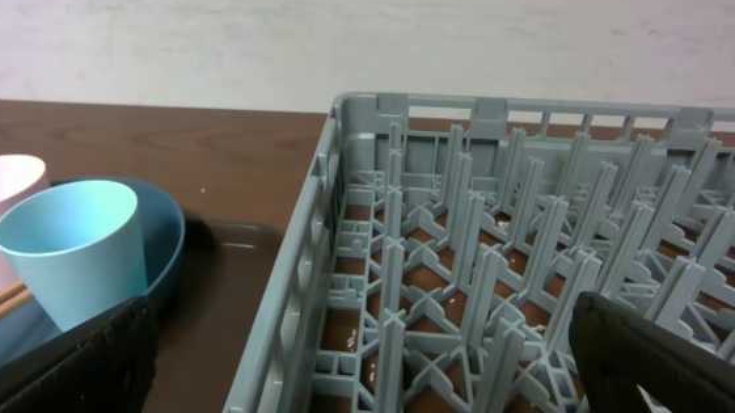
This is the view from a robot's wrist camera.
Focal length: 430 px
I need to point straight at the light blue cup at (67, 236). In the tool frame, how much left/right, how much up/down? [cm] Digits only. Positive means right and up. -19.4, -8.5
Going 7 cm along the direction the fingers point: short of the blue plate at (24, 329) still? yes
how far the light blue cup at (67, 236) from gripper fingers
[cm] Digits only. 27.0
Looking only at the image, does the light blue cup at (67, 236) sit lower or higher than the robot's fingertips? higher
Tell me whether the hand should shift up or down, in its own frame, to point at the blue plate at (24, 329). down
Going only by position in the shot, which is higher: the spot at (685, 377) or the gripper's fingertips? the gripper's fingertips
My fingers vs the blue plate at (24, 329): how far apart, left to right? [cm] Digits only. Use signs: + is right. -22.2
